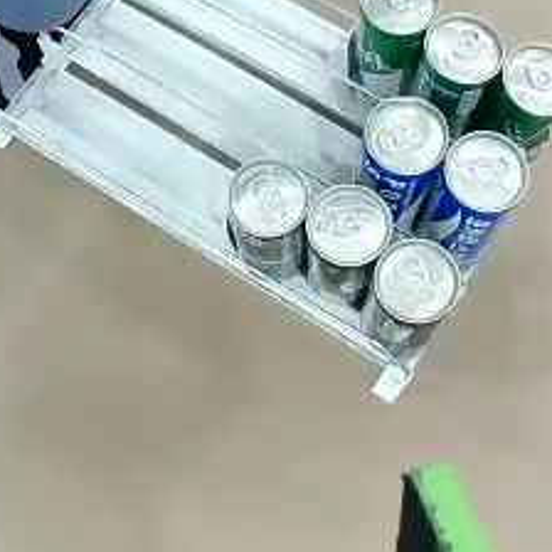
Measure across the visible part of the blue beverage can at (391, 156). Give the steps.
Physical size: about 4.7 cm
Opposite edges: (363, 149), (439, 169)
Size in the image = sqrt((439 - 363)^2 + (169 - 149)^2) = 79 px
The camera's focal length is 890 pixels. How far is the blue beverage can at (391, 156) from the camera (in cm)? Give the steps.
Depth = focal length * physical size / size in the image = 890 * 4.7 / 79 = 52.9 cm
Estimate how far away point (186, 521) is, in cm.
60.2
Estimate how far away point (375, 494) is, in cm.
59.0
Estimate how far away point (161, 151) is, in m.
0.68
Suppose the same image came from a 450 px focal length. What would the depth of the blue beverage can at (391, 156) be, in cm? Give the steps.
Depth = focal length * physical size / size in the image = 450 * 4.7 / 79 = 26.8 cm
